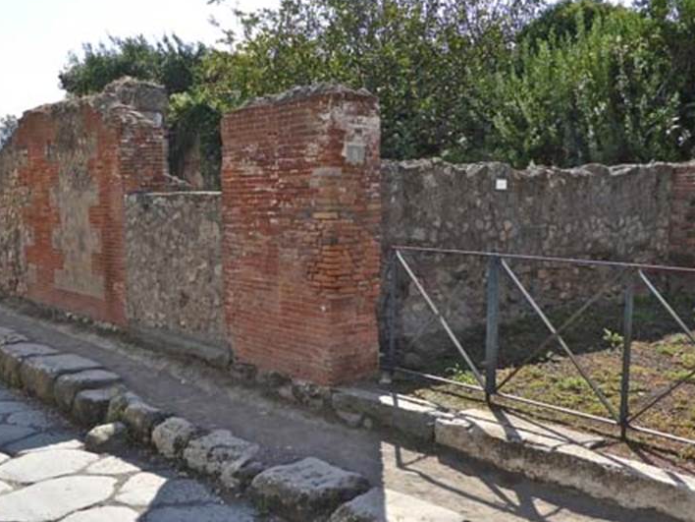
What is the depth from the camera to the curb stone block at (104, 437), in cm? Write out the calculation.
Edge pixels: (84, 442), (129, 434)
Actual span across the view ≈ 32.1 cm
Apparent span = √((129 − 84)² + (442 − 434)²) = 46 px
Focal length ≈ 690 px
Depth = focal length × actual span ÷ apparent span = 690 × 32.1 ÷ 46 = 481.5 cm
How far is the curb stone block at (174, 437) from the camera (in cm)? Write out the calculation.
Edge pixels: (185, 418), (158, 453)
Actual span across the view ≈ 28.8 cm
Apparent span = √((185 − 158)² + (453 − 418)²) = 44 px
Depth = focal length × actual span ÷ apparent span = 690 × 28.8 ÷ 44 = 451.6 cm
